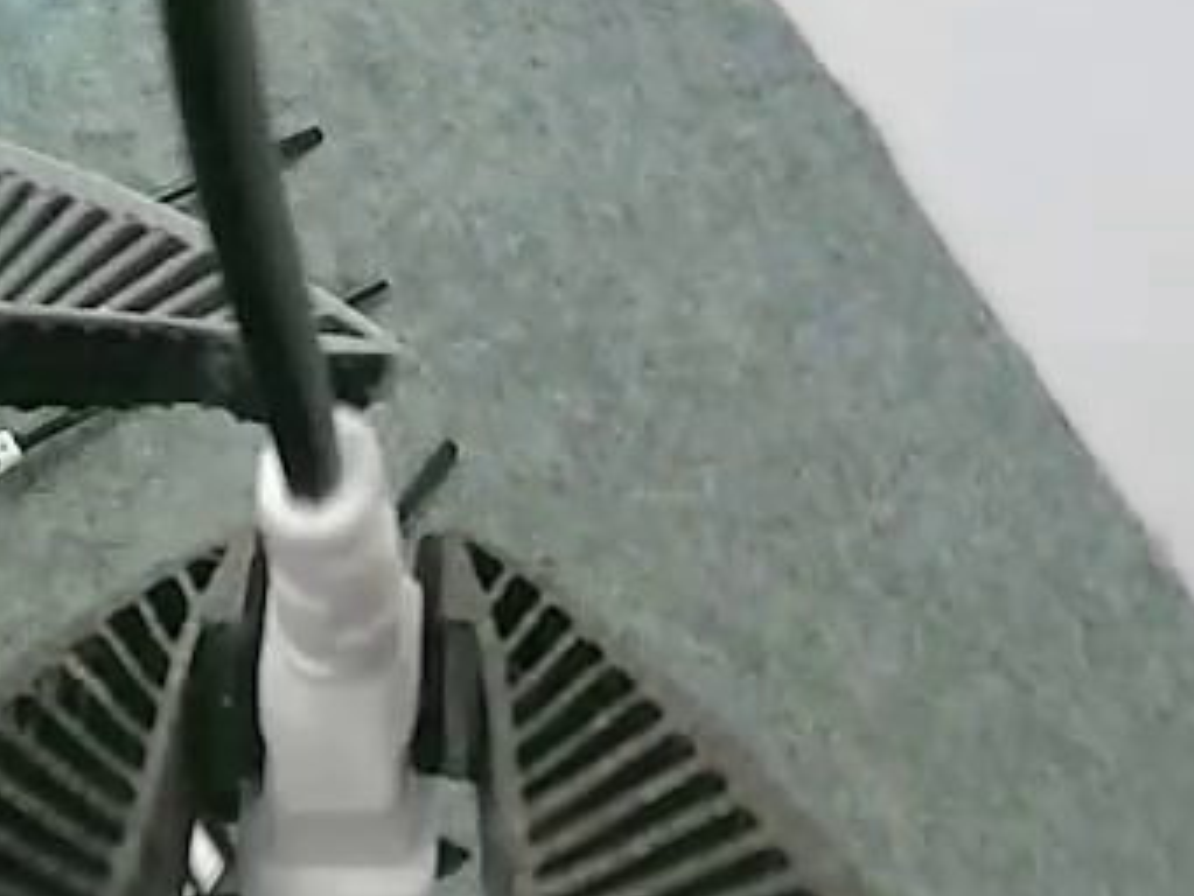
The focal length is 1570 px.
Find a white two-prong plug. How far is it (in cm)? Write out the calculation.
Pixel: (323, 754)
Opposite edges: (260, 668), (421, 668)
Span in pixels = 421 - 260 = 161 px
Physical span ~ 1.3 cm
Distance from the camera = focal length * physical span / span in pixels = 1570 * 1.3 / 161 = 12.7 cm
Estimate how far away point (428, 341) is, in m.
0.49
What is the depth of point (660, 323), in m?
0.53
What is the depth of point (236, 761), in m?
0.12
